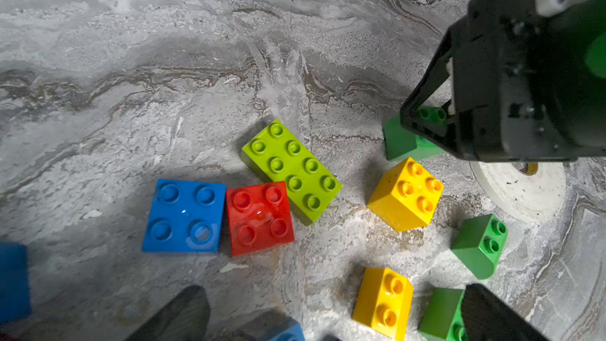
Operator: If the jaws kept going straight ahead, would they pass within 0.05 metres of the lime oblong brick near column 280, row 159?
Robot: yes
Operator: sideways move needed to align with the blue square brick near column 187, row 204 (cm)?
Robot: 7.4 centimetres left or so.
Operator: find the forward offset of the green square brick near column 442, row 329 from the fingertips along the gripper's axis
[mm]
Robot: About 42 millimetres along the axis.
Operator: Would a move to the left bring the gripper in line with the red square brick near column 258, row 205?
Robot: yes
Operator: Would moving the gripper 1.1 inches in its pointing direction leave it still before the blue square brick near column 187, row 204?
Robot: yes
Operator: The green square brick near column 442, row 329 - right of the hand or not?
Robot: yes
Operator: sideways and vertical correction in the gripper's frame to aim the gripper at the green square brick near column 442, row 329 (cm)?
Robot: It's 6.6 centimetres right and 8.4 centimetres down in the gripper's frame.
